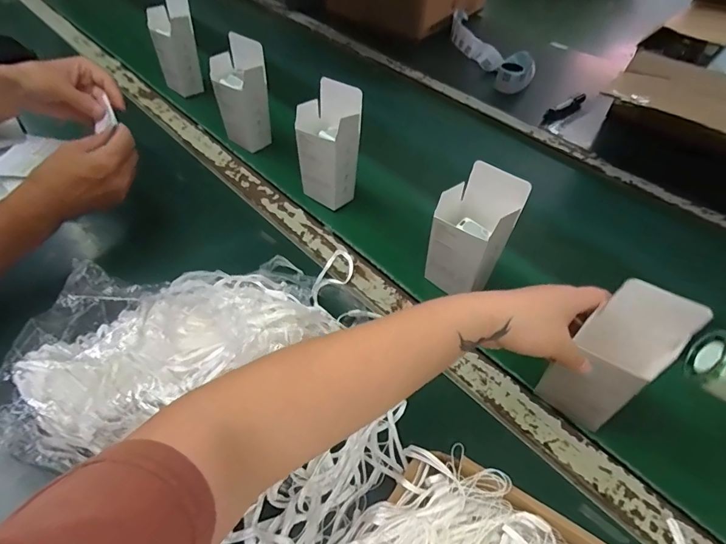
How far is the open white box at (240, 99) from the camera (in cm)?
64.0
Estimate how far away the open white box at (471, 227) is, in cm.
45.9
